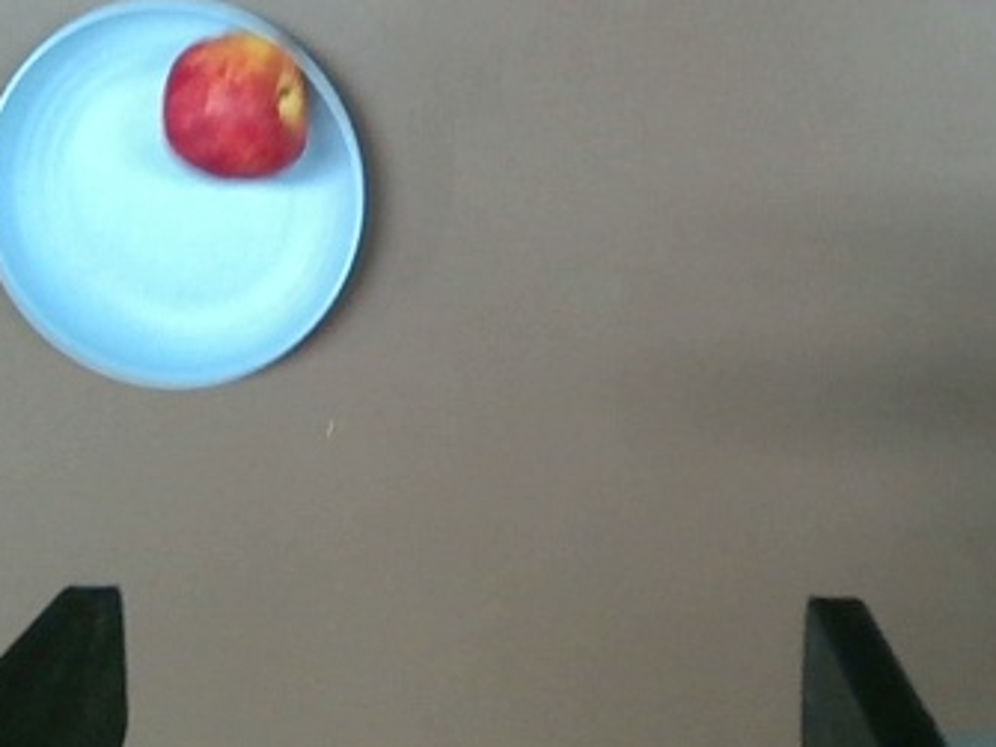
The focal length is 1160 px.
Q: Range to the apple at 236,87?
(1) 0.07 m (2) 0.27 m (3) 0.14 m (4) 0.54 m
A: (4)
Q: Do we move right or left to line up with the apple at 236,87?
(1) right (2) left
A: (2)
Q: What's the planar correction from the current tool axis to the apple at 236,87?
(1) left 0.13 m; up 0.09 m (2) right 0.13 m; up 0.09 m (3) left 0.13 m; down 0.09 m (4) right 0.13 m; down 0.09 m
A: (1)
